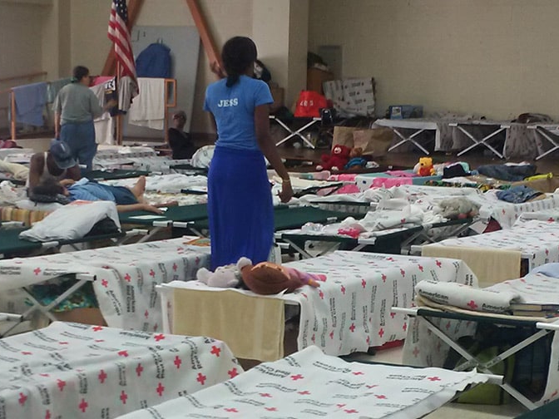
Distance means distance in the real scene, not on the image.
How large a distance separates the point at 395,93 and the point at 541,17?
225cm

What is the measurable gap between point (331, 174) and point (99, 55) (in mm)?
8010

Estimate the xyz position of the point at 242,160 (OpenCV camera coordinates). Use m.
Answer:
(-0.16, -0.22, 5.39)

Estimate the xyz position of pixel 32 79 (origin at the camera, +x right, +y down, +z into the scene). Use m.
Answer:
(-3.55, -1.87, 17.53)

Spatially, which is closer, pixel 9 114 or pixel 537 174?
pixel 537 174

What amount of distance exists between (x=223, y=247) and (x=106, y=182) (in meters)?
4.36

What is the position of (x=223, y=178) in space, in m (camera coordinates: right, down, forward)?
(-0.25, -0.14, 5.42)

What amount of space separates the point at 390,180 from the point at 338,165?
86.0 inches

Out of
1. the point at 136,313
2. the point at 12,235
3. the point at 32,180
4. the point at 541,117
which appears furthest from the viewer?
the point at 541,117

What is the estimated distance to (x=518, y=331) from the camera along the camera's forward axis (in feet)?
14.1

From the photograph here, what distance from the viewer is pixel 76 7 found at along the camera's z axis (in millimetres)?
17936

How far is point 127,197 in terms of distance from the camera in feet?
25.3

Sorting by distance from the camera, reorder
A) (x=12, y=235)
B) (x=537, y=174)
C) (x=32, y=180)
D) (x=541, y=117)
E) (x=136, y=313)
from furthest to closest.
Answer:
(x=541, y=117), (x=537, y=174), (x=32, y=180), (x=12, y=235), (x=136, y=313)

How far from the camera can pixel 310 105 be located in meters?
15.2

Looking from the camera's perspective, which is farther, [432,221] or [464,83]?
[464,83]

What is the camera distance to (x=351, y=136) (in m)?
15.0

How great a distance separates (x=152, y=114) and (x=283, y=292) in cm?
1197

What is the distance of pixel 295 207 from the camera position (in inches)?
301

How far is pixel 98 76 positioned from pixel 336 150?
6.55m

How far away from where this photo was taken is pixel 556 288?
4.74 metres

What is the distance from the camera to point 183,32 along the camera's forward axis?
55.6ft

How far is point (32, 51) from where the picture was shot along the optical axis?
17.6 m

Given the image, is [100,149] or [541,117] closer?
[100,149]
